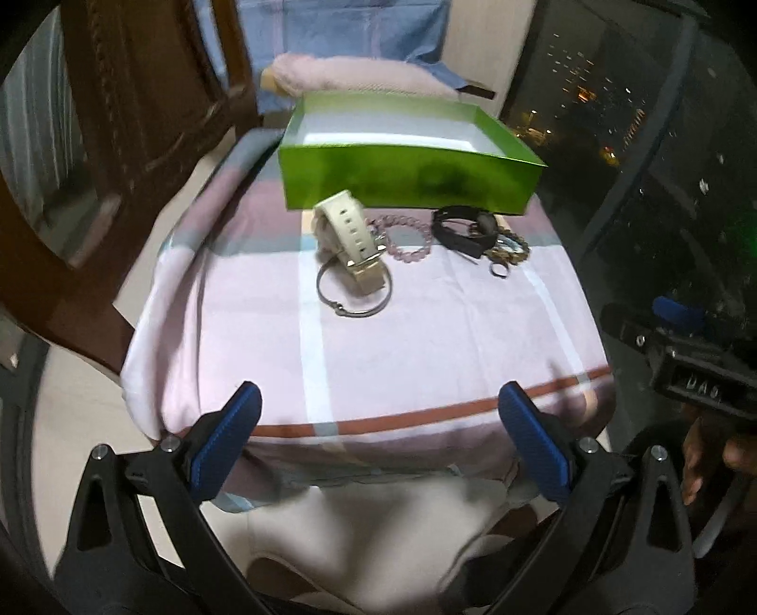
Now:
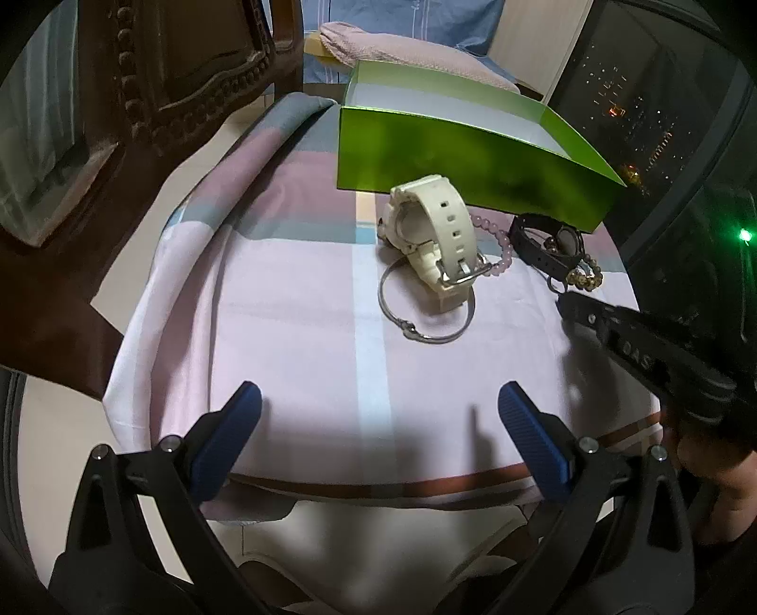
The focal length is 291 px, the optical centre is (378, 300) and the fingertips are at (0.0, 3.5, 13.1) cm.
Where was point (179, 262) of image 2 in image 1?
[171, 276]
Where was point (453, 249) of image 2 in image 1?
[353, 243]
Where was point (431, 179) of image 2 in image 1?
[338, 194]
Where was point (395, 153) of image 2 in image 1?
[333, 174]
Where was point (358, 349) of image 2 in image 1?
[302, 327]
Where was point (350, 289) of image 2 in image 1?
[296, 285]
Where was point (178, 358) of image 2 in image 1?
[175, 344]
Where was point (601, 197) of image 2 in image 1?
[527, 181]
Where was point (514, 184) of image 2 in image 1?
[435, 185]
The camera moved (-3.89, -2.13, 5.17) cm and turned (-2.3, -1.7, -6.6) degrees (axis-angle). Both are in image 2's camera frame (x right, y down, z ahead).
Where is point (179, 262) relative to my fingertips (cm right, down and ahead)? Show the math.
Same point in image 1: (171, 276)
Lens distortion: too large to triangulate
Depth by eye ≈ 11.8 cm
Right of the camera ≈ -9.8 cm
Down from the camera ≈ -1.9 cm
From the fingertips = (right, down, depth) - fingertips = (-9.8, -1.9, 11.8) - (0.0, 3.5, 13.1) = (-9.8, -5.4, -1.3) cm
Is that point where the fingertips would close? no
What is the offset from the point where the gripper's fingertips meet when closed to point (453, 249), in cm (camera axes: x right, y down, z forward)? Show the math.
Same point in image 1: (353, 243)
Lens distortion: small
With the camera's turn undone = (353, 243) rotated by (2.3, 1.7, 6.6) degrees = (369, 229)
Disparity in x = 369 - 453 = -84 px
Pixels from centre = 369 - 378 = -9 px
Depth = (focal length * move right - pixels from centre * move ahead) / disparity = (291 * (-3.89) - (-9) * 5.17) / (-84) = (-1131.99 - (-46.53)) / (-84) = -1085.46 / (-84) = 12.9 cm
Right of the camera = (x - centre x) * depth / focal length = (453 - 378) * 12.9 / 291 = 3.3 cm
Down from the camera = (y - centre y) * depth / focal length = (249 - 300) * 12.9 / 291 = -2.3 cm
From the fingertips = (right, down, depth) - fingertips = (3.3, -2.3, 12.9) - (0.0, 3.5, 13.1) = (3.3, -5.8, -0.2) cm
Is that point where the fingertips would close? no
